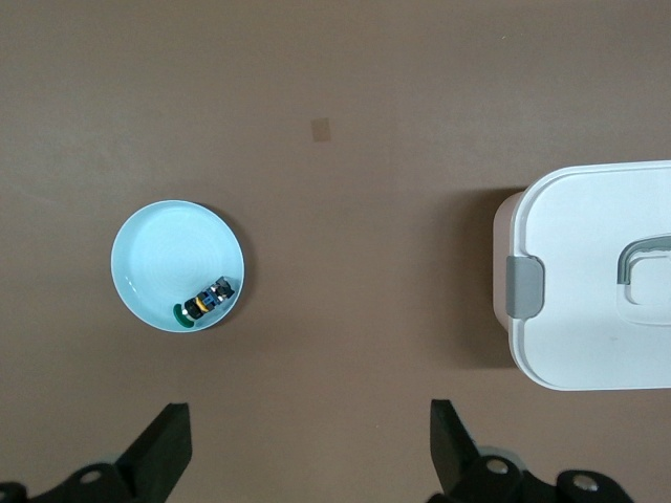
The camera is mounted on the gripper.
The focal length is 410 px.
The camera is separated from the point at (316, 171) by five hundred fifty-three millimetres.
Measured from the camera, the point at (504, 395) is five hundred eighty-nine millimetres away.
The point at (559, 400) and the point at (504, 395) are eighty millimetres apart.
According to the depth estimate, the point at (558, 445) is five hundred ninety-eight millimetres from the camera.
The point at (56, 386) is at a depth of six hundred one millimetres.
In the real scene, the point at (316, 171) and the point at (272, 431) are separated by three hundred eighty-six millimetres, point to point.
